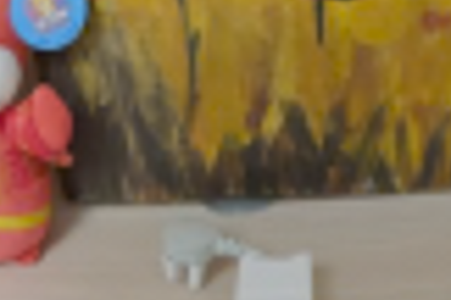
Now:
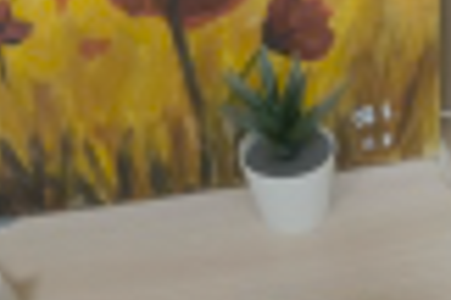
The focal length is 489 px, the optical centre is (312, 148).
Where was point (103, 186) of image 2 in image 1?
[401, 171]
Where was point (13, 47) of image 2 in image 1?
[342, 2]
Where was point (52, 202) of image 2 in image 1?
[335, 185]
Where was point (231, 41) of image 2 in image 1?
out of view
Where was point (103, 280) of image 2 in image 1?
[415, 268]
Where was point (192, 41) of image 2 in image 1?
out of view
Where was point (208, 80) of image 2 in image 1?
out of view
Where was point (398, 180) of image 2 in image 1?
out of view
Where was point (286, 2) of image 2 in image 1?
out of view
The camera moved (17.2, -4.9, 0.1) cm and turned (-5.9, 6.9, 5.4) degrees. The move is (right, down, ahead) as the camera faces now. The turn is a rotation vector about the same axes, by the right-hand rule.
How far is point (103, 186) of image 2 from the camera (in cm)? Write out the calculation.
In image 1: (401, 171)
Lens distortion: too large to triangulate
Depth by eye ≈ 33.2 cm
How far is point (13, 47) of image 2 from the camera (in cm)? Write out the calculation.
In image 1: (342, 2)
Lens distortion: too large to triangulate
Depth by eye ≈ 27.4 cm
